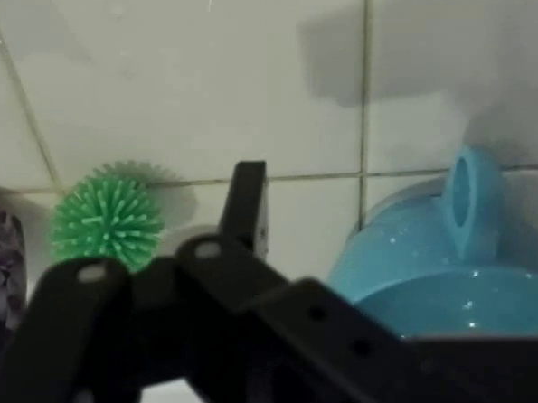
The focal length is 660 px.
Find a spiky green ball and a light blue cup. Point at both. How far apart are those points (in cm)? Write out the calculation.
Spiky green ball: pixel (106, 221), depth ~ 22.1 cm
Light blue cup: pixel (405, 247), depth ~ 22.4 cm
Offset across the image ~ 10.0 cm
Depth offset = 22.4 - 22.1 = 0.3 cm
Distance = sqrt(offset across the image**2 + depth offset**2) = sqrt(10.0**2 + 0.3**2) = 10.0 cm
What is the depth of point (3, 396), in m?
0.084
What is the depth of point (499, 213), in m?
0.214
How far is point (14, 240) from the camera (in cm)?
24.1
